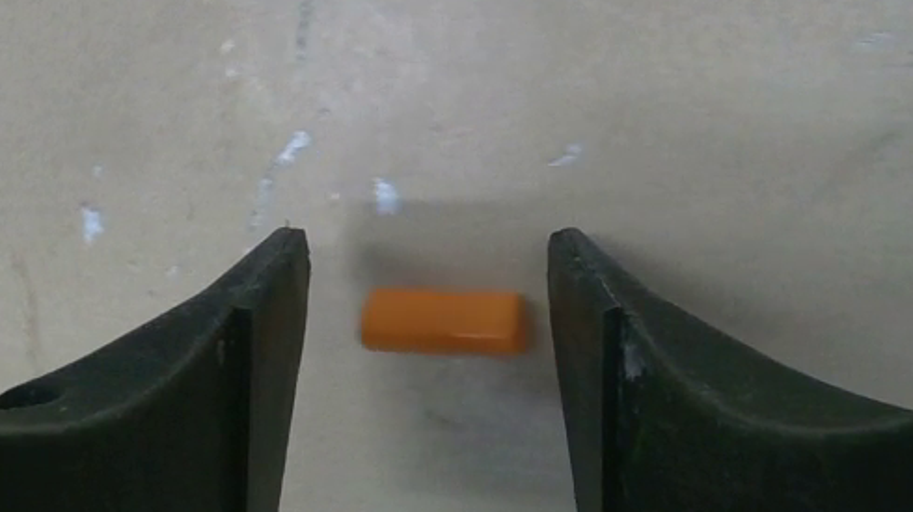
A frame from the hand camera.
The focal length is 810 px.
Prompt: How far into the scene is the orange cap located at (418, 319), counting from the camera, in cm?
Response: I'd estimate 15.6 centimetres.

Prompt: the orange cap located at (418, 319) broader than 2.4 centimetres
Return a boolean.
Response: False

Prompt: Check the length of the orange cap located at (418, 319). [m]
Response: Maybe 0.033 metres.

